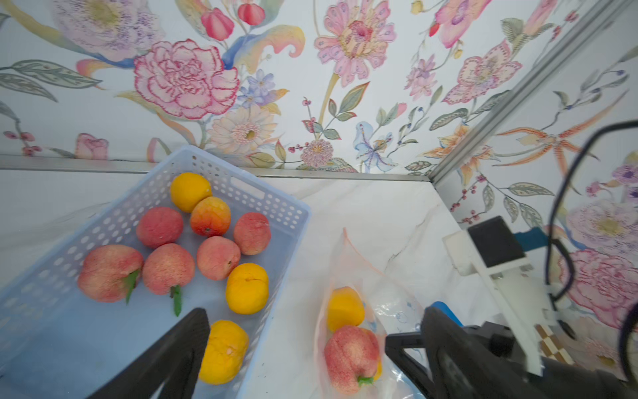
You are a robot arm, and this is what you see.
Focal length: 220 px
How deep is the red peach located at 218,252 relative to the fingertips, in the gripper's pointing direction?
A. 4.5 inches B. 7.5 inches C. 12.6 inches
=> B
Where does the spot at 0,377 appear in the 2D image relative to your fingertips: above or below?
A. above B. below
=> B
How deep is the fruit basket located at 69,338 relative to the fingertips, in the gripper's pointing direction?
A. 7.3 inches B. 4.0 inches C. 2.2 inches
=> B
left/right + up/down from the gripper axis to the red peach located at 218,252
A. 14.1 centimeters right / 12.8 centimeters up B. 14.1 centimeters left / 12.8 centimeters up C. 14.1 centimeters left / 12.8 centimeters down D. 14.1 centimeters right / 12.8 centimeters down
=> C
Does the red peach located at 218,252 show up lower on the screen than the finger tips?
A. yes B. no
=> B
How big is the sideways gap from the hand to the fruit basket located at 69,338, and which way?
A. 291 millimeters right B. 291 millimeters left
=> B
